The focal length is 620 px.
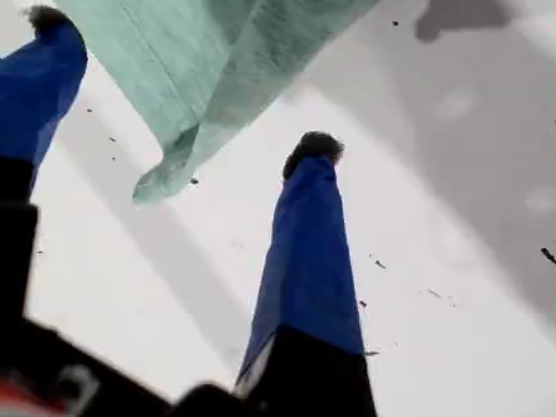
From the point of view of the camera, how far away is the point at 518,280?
18.6cm

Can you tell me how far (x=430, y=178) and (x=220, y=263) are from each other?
10.3cm

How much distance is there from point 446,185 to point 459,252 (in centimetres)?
2.5

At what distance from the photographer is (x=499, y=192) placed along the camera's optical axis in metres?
0.171

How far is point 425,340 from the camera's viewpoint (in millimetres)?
219

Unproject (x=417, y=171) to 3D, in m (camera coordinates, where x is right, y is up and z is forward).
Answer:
(0.040, 0.011, 0.178)

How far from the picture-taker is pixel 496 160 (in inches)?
6.51

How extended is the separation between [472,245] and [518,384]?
0.199 feet

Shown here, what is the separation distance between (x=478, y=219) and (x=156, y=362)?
196 millimetres

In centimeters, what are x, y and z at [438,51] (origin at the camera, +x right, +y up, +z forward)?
(4.1, 4.0, 15.6)

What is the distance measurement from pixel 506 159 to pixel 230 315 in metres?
0.142

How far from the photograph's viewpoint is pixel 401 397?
243mm

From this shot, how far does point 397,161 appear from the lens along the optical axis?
0.179 metres

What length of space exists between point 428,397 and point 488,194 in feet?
0.326

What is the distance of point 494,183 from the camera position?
0.170 metres

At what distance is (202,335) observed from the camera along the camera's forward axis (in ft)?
0.930

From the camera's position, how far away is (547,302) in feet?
0.610

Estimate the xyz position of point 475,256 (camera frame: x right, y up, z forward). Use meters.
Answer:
(0.060, -0.014, 0.187)
